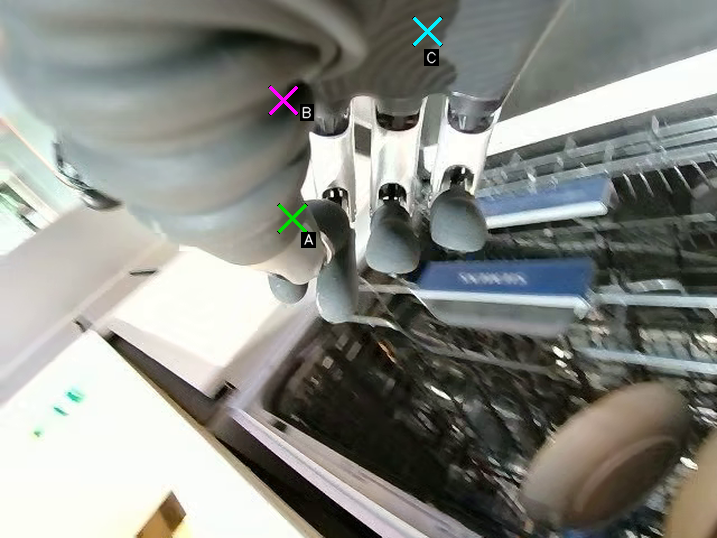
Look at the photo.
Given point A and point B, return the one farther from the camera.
Point A.
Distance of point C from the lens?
66 mm.
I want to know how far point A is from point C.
45 mm.
